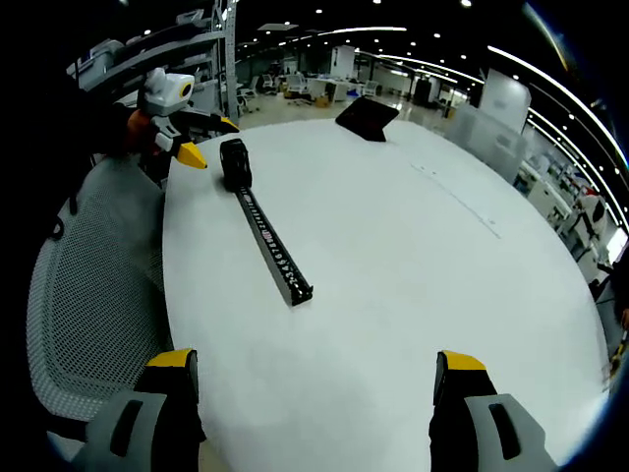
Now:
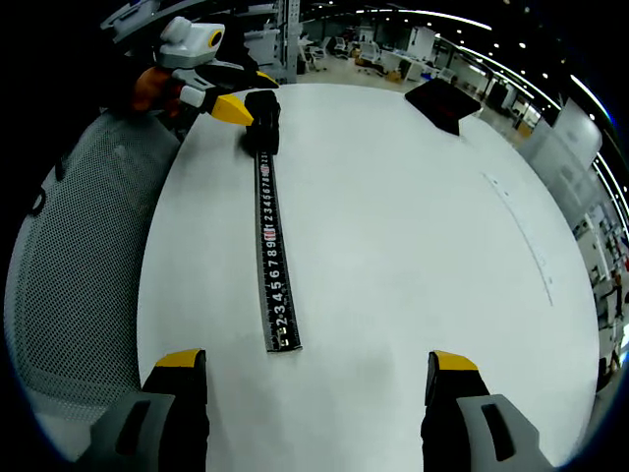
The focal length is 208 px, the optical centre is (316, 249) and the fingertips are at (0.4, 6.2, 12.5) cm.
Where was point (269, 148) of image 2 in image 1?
[245, 184]
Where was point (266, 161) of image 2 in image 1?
[246, 192]
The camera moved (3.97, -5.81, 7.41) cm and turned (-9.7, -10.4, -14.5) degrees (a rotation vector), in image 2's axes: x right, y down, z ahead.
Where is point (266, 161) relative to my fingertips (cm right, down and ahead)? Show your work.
In image 1: (246, 192)
Lens distortion: small
Corrected for the turn = (246, 192) rotated by (9.7, 10.4, 14.5) degrees = (304, 143)
Disparity in x = 304 − 266 = 38 px
Pixels from centre = 304 − 316 = -12 px
Depth = (focal length × move right − pixels from centre × move ahead) ÷ disparity = (208 × 3.97 − (-12) × 7.41) ÷ 38 = (825.76 − (-88.92)) ÷ 38 = 914.68 ÷ 38 = 24.1 cm
Right of the camera ≈ -6.3 cm
Down from the camera ≈ -11.1 cm
Offset = (right, down, depth) − fingertips = (-6.3, -11.1, 24.1) − (0.4, 6.2, 12.5) = (-6.7, -17.3, 11.6) cm
Between the fingers? no
